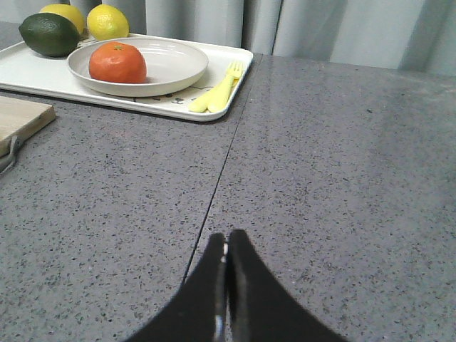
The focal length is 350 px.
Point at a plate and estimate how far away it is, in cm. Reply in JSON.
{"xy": [176, 64], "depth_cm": 57.4}
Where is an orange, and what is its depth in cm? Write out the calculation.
Position in the image: (116, 62)
Endpoints: (90, 59), (145, 64)
Size in the image = √((145 − 90)² + (64 − 59)²) = 55 px
Physical size ≈ 6.8 cm
Depth = focal length × physical size / size in the image = 350 × 6.8 / 55 = 43.3 cm
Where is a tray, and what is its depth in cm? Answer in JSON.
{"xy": [30, 73], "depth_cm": 51.8}
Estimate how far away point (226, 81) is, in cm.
50.7
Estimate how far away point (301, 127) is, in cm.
44.1
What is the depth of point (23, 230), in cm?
27.7
